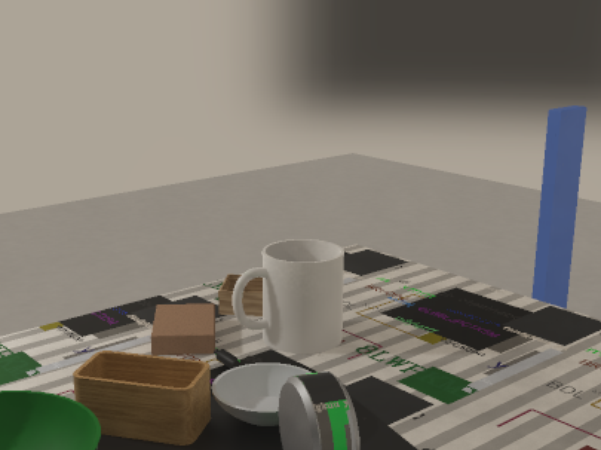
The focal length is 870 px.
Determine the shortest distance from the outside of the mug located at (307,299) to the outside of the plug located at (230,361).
Approx. 3 cm.
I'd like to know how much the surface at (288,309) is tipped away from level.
Approx. 90 degrees.
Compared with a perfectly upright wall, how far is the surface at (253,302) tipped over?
Approx. 0 degrees.
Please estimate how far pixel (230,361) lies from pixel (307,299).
Approx. 10 cm.
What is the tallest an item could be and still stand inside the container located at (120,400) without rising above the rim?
Approx. 5 cm.
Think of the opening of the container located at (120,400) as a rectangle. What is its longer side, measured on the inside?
Approx. 10 cm.
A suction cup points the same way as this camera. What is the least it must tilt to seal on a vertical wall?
Approx. 15 degrees.
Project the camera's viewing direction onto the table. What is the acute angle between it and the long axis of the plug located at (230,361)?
Approx. 36 degrees.
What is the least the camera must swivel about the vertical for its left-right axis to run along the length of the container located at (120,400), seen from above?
Approx. 14 degrees.
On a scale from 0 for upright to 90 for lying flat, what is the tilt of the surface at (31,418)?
Approx. 34 degrees.
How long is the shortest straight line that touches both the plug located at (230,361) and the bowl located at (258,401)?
Approx. 6 cm.
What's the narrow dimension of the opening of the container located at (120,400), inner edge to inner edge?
Approx. 5 cm.
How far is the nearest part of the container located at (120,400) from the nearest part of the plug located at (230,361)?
Approx. 9 cm.
